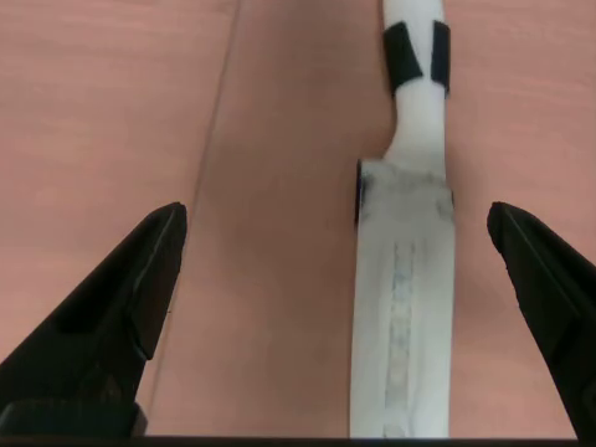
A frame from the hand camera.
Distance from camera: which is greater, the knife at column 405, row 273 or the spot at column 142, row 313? The knife at column 405, row 273.
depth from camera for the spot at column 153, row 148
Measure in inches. 8.8 in.
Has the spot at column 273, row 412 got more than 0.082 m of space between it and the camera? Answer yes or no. Yes.
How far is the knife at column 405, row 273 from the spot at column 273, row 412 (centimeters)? 9.1 cm.
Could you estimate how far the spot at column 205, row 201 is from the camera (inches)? 8.5 in.
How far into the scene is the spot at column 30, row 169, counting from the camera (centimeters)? 22.4 cm.
